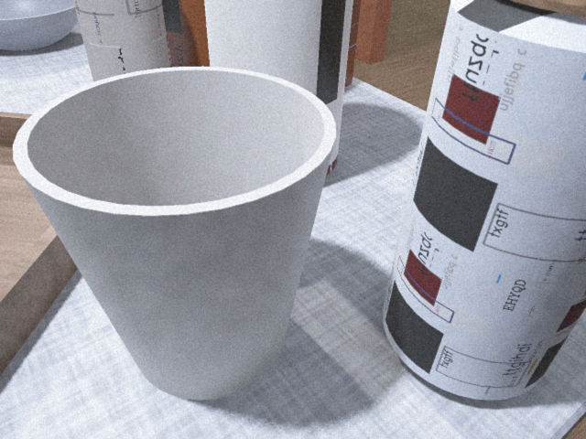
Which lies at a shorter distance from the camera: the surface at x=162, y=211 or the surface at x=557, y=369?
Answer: The surface at x=162, y=211.
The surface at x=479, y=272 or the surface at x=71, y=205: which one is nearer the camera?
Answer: The surface at x=71, y=205.
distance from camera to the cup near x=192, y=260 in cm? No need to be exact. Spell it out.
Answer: Ten centimetres.
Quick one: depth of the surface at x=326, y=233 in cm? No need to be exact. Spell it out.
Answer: Twenty-three centimetres.
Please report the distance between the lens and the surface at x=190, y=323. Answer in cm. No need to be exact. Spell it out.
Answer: Twelve centimetres.
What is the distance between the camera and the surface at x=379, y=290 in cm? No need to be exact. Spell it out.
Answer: Twenty centimetres.
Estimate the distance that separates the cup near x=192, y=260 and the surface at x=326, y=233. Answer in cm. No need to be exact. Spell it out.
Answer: Thirteen centimetres.
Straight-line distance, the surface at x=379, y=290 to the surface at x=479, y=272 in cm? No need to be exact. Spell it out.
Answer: Eight centimetres.
